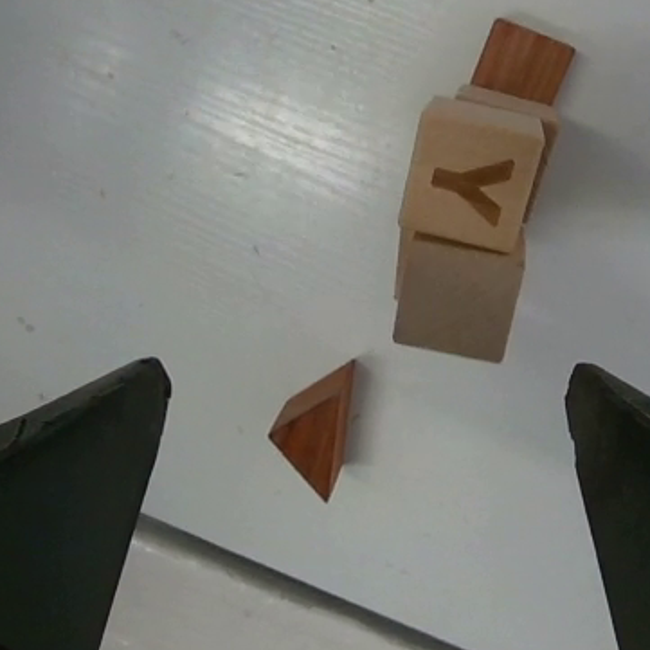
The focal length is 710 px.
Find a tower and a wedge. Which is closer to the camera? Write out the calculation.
Tower: pixel (463, 251), depth ≈ 18.0 cm
Wedge: pixel (319, 427), depth ≈ 29.8 cm
Comparison: 18.0 < 29.8
Closer: tower
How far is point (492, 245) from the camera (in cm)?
17.8
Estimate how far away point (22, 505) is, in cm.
9.2
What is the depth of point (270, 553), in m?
0.370
